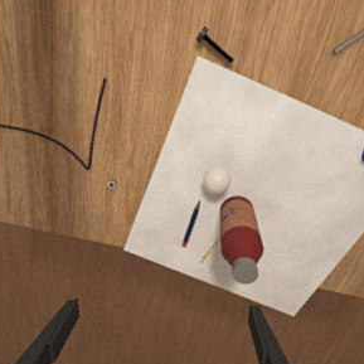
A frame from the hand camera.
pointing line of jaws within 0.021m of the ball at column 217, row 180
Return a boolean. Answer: False
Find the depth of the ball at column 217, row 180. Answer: 0.414m or so.
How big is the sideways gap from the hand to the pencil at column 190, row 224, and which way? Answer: Estimate: 0.012m right.
